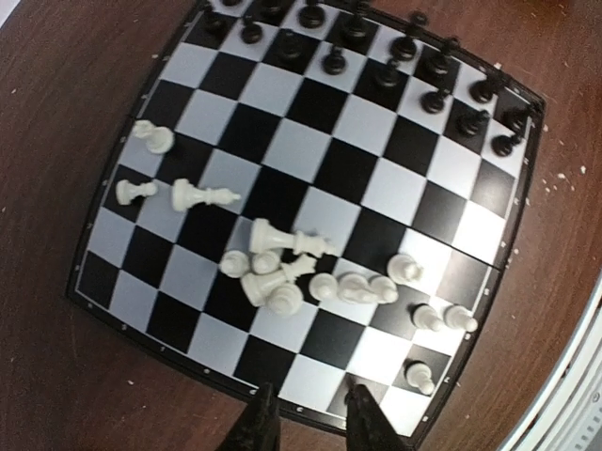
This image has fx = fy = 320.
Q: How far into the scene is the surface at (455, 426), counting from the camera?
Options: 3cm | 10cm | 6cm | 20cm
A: 20cm
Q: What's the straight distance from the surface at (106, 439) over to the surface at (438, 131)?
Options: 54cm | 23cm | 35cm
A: 35cm
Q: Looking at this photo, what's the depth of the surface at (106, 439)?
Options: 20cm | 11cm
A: 20cm
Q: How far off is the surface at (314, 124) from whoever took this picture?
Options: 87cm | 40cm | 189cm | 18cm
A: 18cm
